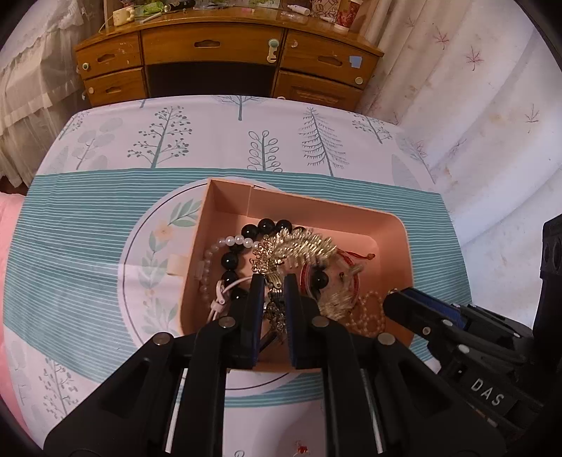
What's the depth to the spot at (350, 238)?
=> about 210 mm
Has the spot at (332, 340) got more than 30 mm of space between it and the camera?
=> yes
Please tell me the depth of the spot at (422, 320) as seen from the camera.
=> about 95 mm
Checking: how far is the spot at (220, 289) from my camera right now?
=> about 139 mm
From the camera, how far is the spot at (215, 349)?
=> about 64 mm
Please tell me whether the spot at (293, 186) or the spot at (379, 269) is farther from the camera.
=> the spot at (293, 186)
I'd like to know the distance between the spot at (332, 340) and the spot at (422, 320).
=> about 72 mm
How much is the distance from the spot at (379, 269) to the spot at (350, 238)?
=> about 46 mm
